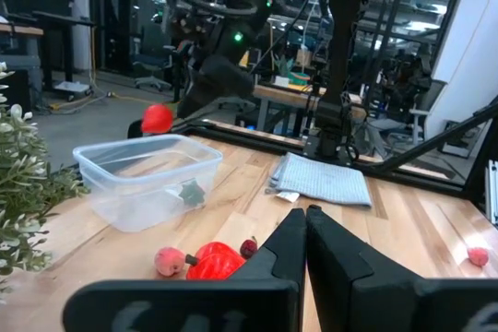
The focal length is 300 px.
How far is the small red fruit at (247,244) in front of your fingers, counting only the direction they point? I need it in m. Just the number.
0.232
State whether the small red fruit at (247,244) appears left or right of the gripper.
left
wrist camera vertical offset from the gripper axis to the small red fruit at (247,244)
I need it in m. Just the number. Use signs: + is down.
+0.166
